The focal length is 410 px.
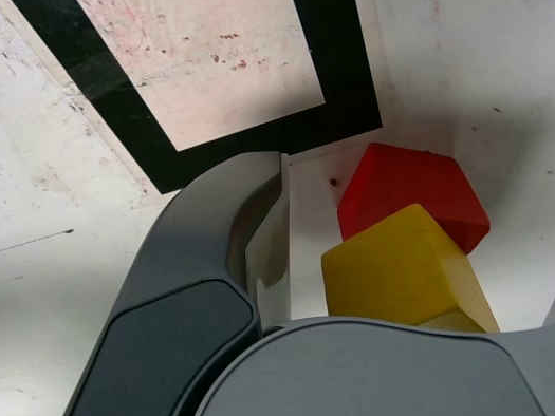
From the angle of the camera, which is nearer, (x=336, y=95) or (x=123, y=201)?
(x=336, y=95)

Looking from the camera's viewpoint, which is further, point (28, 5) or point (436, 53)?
point (436, 53)

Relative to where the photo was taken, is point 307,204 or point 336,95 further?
point 307,204

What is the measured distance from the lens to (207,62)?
0.139 m

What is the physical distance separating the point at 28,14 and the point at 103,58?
0.024 meters

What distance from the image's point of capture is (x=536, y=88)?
15.5cm

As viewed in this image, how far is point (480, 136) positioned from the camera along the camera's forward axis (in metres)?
0.169

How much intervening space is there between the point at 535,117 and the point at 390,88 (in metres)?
0.064

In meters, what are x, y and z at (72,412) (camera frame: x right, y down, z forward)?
(-0.030, 0.030, 0.060)

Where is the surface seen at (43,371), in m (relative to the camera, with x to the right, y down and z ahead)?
(-0.163, 0.114, 0.284)

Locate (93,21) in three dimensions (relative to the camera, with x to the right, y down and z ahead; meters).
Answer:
(-0.057, -0.058, 0.127)

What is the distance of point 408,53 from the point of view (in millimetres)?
142

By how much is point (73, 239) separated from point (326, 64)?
0.461 ft

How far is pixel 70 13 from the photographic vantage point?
0.409 ft

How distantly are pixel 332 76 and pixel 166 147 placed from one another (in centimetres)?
6.9

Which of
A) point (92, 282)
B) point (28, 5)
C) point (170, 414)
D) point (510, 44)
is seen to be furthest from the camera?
point (92, 282)

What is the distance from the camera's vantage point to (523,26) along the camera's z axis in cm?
13.8

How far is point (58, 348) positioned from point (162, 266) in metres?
0.234

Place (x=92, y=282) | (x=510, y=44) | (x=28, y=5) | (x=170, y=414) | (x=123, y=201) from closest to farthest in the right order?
(x=170, y=414) → (x=28, y=5) → (x=510, y=44) → (x=123, y=201) → (x=92, y=282)

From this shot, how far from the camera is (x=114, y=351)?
67 mm

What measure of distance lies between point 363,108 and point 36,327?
22.7 centimetres

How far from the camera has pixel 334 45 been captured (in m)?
0.138

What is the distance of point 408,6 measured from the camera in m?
0.131
